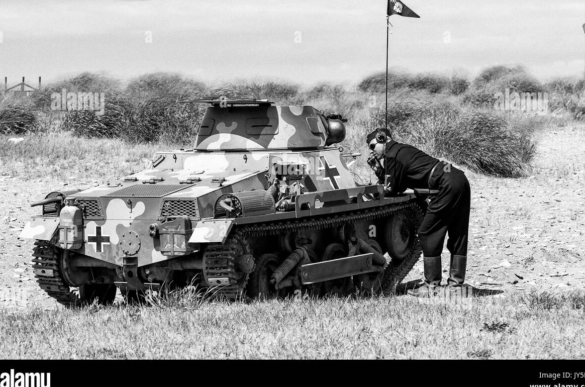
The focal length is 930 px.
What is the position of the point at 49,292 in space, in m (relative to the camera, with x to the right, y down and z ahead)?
(-2.76, 1.13, 10.61)

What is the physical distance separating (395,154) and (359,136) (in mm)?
13270

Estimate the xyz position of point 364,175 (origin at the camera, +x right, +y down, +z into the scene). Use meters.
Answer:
(1.62, -0.41, 20.74)

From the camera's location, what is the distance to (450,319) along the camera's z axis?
8.88m

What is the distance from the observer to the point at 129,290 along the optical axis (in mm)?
11463

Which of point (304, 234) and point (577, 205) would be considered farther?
point (577, 205)

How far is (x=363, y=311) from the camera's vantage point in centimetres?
941

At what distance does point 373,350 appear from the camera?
764 cm

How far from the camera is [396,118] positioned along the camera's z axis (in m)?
25.7

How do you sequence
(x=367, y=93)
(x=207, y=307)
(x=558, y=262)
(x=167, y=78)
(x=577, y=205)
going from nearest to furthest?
(x=207, y=307), (x=558, y=262), (x=577, y=205), (x=167, y=78), (x=367, y=93)

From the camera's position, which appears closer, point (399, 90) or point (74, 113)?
point (74, 113)

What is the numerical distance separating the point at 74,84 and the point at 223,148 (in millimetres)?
21988

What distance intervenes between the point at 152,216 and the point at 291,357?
292cm

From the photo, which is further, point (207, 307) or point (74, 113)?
point (74, 113)

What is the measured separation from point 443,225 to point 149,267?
365 centimetres

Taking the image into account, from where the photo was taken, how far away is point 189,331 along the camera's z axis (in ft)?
27.9

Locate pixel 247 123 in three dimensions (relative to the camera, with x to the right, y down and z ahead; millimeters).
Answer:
(-582, -910, 12016)

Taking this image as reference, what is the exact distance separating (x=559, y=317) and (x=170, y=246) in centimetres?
389

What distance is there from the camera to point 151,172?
37.4 ft

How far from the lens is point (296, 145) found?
11.8 m

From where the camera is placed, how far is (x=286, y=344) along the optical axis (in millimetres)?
7880

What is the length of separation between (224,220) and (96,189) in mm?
1778

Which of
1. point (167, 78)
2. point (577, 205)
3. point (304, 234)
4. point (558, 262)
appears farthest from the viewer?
point (167, 78)
